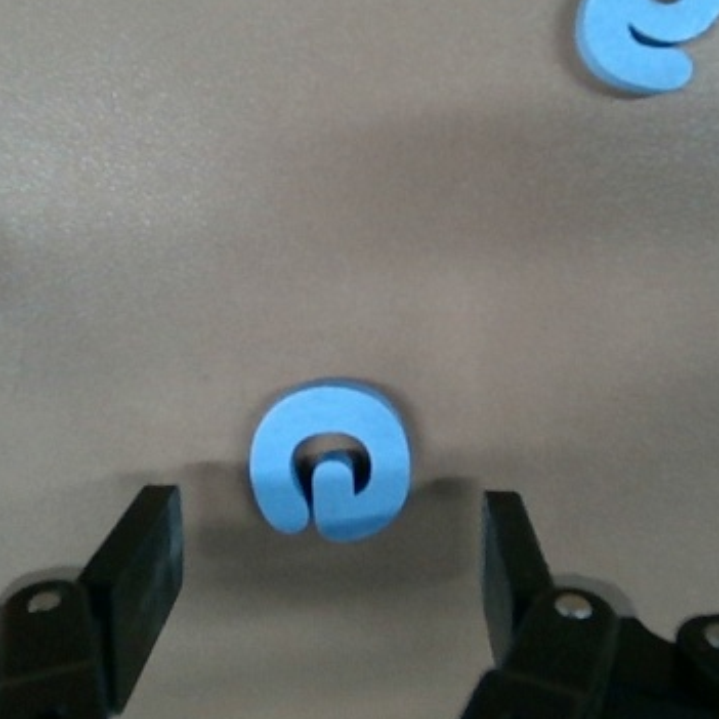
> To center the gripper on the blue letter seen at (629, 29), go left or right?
The answer is right.
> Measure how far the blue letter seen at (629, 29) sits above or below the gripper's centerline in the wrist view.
It's 0.10 metres up.
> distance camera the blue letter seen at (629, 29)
That's 0.15 metres.
